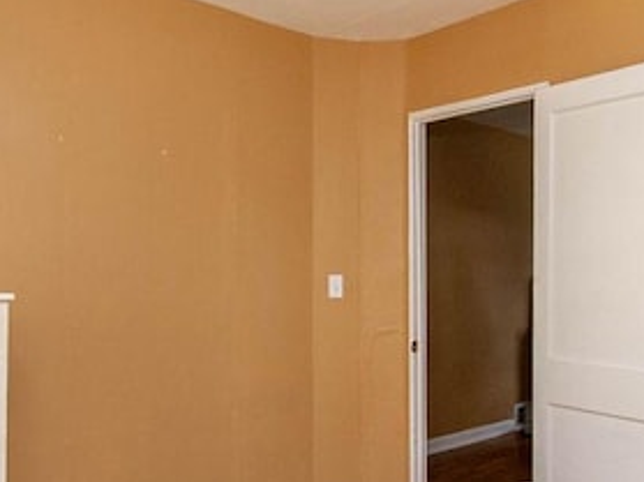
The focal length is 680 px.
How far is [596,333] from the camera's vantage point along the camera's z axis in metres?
2.58

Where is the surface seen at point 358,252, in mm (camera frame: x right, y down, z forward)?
(202, 71, 3521)

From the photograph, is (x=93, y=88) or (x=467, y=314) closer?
(x=93, y=88)

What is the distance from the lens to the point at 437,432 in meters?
4.93

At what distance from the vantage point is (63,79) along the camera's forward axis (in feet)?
8.80

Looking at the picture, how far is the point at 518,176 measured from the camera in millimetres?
5741

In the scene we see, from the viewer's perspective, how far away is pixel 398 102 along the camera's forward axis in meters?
3.56

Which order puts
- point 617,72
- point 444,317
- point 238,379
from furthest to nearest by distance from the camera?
point 444,317 > point 238,379 > point 617,72

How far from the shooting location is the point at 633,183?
8.21ft

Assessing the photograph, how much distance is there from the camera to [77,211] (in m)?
2.68

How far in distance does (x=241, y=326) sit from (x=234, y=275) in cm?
24

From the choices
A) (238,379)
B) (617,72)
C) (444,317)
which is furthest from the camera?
(444,317)

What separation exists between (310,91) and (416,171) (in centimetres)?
67

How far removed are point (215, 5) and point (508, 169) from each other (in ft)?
10.7

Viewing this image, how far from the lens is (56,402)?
2.55 m

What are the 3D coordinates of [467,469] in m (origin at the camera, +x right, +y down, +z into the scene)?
(0.99, 1.55, 4.40)

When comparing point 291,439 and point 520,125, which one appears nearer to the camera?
point 291,439

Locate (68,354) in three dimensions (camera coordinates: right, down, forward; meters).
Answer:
(-0.96, 0.44, 2.60)

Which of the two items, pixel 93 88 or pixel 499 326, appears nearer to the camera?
pixel 93 88

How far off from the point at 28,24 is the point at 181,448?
1.76 metres

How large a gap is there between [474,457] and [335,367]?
188 cm

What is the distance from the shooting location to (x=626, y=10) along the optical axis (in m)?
2.65

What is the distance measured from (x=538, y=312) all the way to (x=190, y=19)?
6.43 ft
